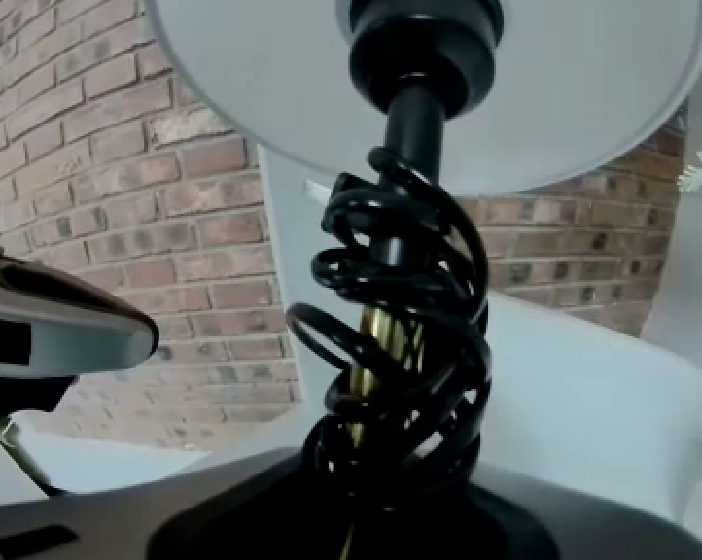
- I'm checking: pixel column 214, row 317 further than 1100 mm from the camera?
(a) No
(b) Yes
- (a) No
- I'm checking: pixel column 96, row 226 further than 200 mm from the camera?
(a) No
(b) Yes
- (b) Yes
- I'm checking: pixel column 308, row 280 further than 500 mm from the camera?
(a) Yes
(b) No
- (b) No
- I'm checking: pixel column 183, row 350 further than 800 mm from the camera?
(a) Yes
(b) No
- (b) No
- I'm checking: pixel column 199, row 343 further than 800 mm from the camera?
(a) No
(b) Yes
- (a) No
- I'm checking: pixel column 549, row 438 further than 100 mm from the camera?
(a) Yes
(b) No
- (a) Yes
